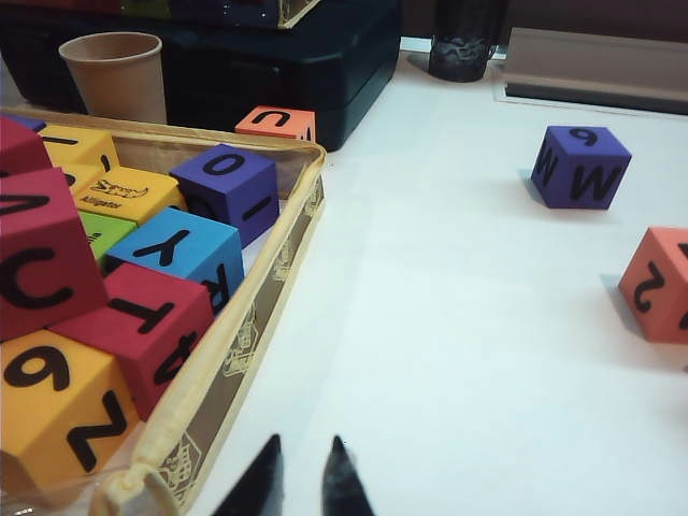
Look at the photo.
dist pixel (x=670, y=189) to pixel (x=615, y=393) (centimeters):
26
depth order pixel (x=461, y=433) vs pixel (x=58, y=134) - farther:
pixel (x=58, y=134)
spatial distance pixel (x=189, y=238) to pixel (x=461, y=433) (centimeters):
18
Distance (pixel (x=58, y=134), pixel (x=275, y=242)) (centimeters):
21
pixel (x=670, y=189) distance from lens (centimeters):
43
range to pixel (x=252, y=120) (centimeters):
39
